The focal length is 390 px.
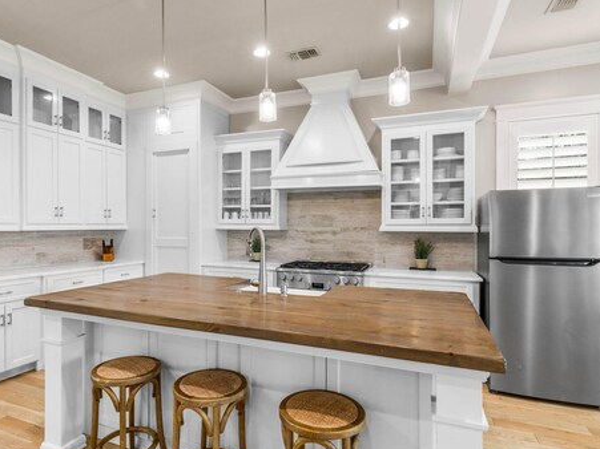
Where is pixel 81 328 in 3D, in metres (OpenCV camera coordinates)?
(-1.28, 0.61, 2.18)

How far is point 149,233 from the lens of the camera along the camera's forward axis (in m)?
4.65

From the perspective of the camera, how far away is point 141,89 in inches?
180

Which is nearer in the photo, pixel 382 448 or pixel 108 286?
pixel 382 448

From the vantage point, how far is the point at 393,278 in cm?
372

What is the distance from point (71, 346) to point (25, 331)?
1689mm

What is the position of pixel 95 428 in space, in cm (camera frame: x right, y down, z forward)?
(-103, 103, 186)

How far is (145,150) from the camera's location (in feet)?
15.4

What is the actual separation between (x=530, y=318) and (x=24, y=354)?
169 inches

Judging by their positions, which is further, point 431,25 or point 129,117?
point 129,117

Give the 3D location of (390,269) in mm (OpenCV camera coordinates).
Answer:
(931, 472, 4186)

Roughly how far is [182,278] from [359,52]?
8.43 ft

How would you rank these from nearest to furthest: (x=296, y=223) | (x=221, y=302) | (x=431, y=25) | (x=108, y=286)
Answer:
1. (x=221, y=302)
2. (x=108, y=286)
3. (x=431, y=25)
4. (x=296, y=223)

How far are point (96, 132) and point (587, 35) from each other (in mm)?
4829

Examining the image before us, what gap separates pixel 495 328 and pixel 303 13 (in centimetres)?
289

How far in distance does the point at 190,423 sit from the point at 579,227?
3084 mm

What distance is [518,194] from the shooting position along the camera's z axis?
3.29 m

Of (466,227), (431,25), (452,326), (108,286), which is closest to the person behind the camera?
(452,326)

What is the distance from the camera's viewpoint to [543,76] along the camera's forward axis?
3867mm

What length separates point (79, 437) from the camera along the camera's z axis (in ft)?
7.17

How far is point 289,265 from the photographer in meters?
4.16

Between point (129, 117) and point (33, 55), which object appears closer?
point (33, 55)

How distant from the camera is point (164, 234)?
15.1 ft
